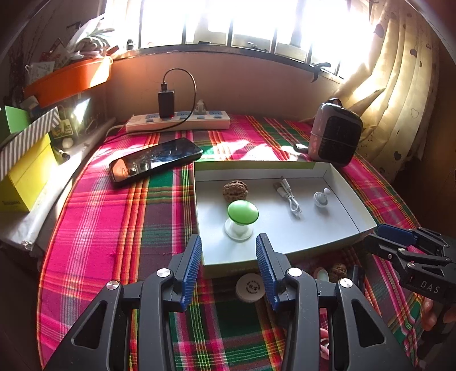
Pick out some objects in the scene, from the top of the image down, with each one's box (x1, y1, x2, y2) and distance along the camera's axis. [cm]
black charger: [158, 82, 174, 119]; 33.9 cm
small white plastic object: [194, 99, 206, 115]; 39.8 cm
white power strip: [126, 111, 230, 132]; 38.6 cm
black smartphone: [109, 138, 203, 185]; 25.0 cm
shallow white box: [195, 161, 376, 278]; 23.1 cm
small white plastic object: [314, 188, 331, 207]; 23.5 cm
green and white knob: [224, 200, 259, 242]; 17.9 cm
small white plastic object: [224, 218, 253, 242]; 19.1 cm
small white plastic object: [236, 273, 265, 303]; 13.6 cm

